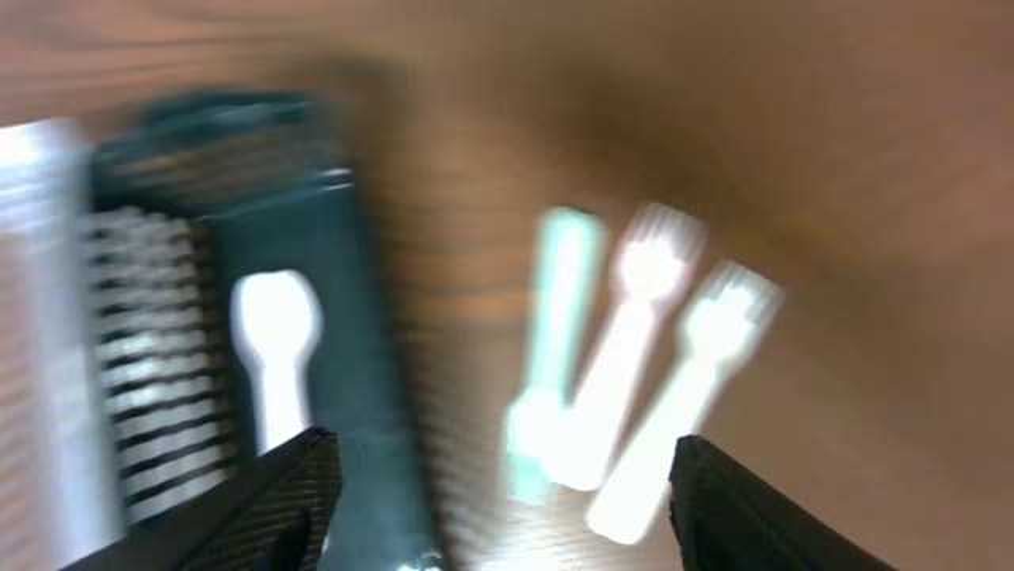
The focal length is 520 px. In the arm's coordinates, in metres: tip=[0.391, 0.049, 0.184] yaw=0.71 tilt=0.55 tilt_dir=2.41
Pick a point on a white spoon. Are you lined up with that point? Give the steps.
White spoon: pixel (276, 306)
Spot straight below the gripper: (530, 385)
Gap right in the picture ≈ -0.145 m
Gap up in the picture ≈ 0.043 m
Picture right, in the arm's axes = (cos(yaw), sin(yaw)) = (cos(0.71), sin(0.71)) = (0.758, 0.652)
Picture up, in the arm's axes = (-sin(yaw), cos(yaw)) = (-0.652, 0.758)
Move = gap right · picture right + gap up · picture up = -0.145 · (0.758, 0.652) + 0.043 · (-0.652, 0.758) = (-0.138, -0.062) m
Goal = tip + move = (0.391, 0.049) + (-0.138, -0.062) = (0.253, -0.013) m
Distance to move = √((-0.138)² + (-0.062)²) = 0.151 m
Lined up (within 0.02 m)? 0.151 ≥ 0.02, so no
